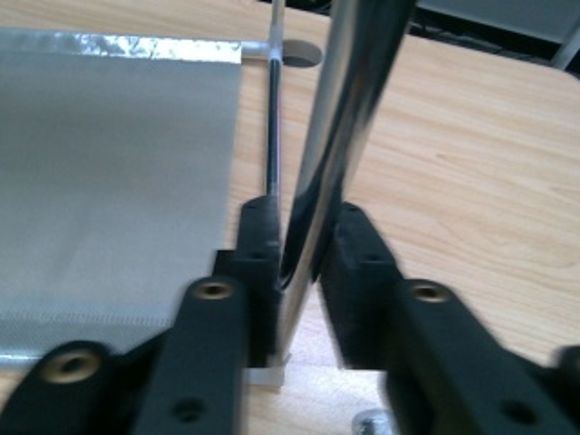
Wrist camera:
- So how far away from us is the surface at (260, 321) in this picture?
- The distance between the lens and the surface at (260, 321) is 3.1 inches.
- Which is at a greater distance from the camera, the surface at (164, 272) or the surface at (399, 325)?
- Of the surface at (164, 272) and the surface at (399, 325), the camera is farther from the surface at (164, 272).
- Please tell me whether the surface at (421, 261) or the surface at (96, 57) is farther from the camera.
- In terms of distance to the camera, between the surface at (421, 261) and the surface at (96, 57) the larger belongs to the surface at (96, 57).
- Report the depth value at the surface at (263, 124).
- The distance between the lens and the surface at (263, 124) is 11.0 inches.
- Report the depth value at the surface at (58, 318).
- The surface at (58, 318) has a depth from the camera of 6.8 inches.
